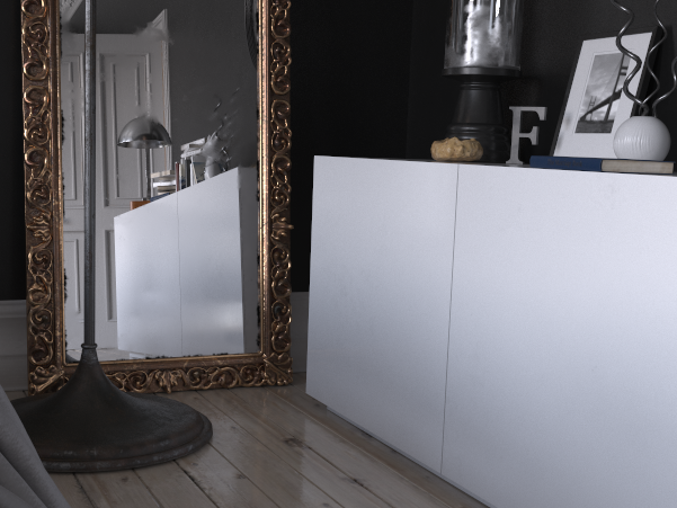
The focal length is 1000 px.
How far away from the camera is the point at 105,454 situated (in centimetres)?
275

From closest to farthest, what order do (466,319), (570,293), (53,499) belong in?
(53,499) < (570,293) < (466,319)

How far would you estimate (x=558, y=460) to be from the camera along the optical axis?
2248mm

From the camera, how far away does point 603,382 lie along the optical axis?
6.92 feet

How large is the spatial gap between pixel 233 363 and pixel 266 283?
33 centimetres

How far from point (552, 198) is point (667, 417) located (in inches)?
22.3

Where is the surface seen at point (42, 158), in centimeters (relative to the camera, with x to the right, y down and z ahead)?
(-102, -33, 343)

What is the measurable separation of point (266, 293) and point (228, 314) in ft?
0.55

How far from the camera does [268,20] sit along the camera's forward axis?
3.75 meters

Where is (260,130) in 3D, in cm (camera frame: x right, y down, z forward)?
(-29, -46, 376)

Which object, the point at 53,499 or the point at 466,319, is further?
the point at 466,319

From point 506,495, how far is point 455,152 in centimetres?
111

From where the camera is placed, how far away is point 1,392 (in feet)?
4.81

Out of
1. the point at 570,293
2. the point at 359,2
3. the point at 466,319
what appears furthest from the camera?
the point at 359,2

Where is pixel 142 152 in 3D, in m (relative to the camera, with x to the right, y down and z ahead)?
(-0.70, -0.36, 3.59)

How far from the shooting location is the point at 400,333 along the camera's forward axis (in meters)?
2.90

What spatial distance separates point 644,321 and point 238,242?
202 centimetres

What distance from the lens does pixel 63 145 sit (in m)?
3.47

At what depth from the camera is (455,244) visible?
2.63 metres

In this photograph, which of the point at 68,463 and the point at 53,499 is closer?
the point at 53,499

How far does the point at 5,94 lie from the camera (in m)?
3.50

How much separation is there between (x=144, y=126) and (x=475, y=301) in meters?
1.59

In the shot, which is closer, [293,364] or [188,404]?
[188,404]
